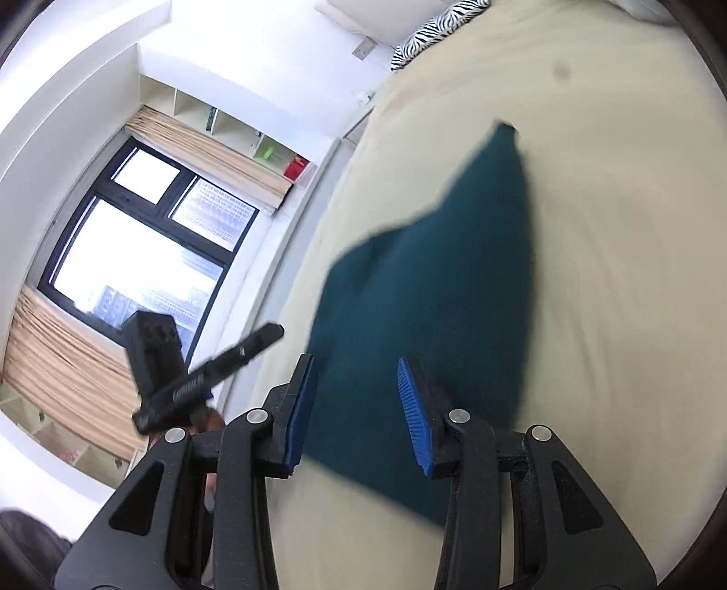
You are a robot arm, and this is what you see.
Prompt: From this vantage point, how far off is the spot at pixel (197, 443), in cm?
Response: 7.0 cm

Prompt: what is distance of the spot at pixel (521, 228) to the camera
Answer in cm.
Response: 16.8 cm

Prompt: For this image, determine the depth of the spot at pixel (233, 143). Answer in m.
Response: 2.113 m

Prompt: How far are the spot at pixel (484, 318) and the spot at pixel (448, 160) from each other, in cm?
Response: 22.2 cm

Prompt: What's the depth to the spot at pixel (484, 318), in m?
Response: 0.159 m

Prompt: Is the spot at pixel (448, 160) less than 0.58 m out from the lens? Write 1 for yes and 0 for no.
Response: 1

